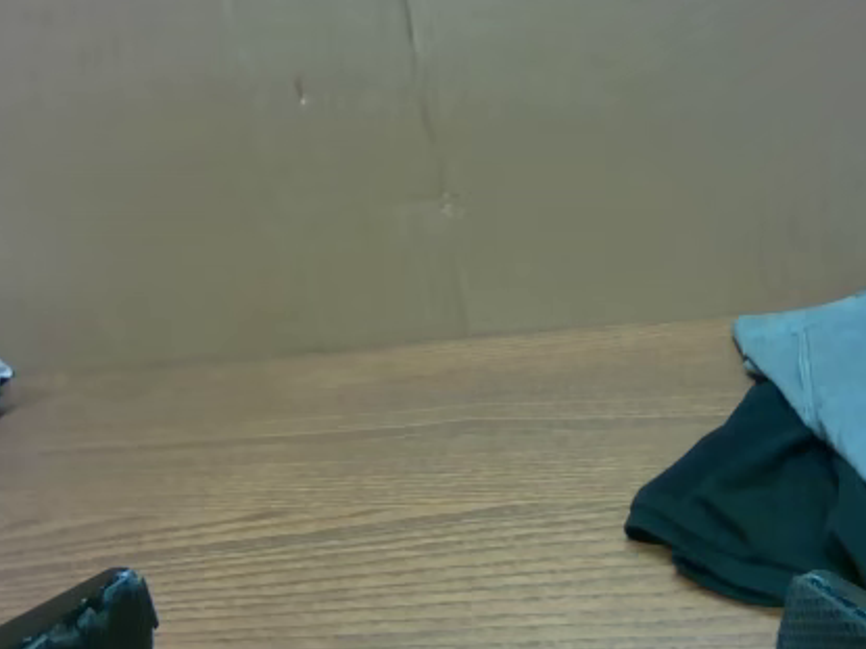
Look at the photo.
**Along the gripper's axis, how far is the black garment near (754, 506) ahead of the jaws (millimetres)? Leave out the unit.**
216

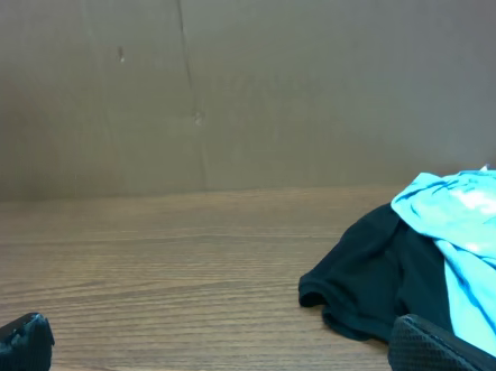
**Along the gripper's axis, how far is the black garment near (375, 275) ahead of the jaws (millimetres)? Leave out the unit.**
232

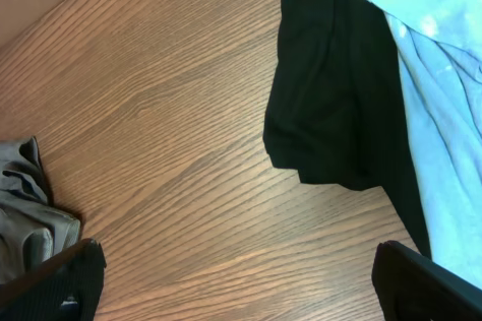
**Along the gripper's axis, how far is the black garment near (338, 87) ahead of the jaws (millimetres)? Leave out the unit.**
236

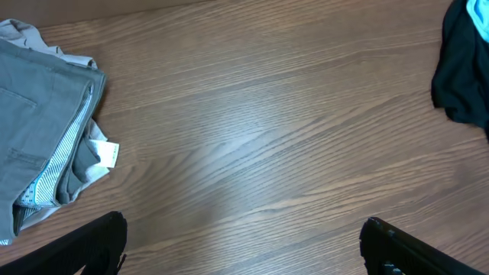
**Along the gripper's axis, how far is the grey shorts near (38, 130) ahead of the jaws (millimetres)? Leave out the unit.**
204

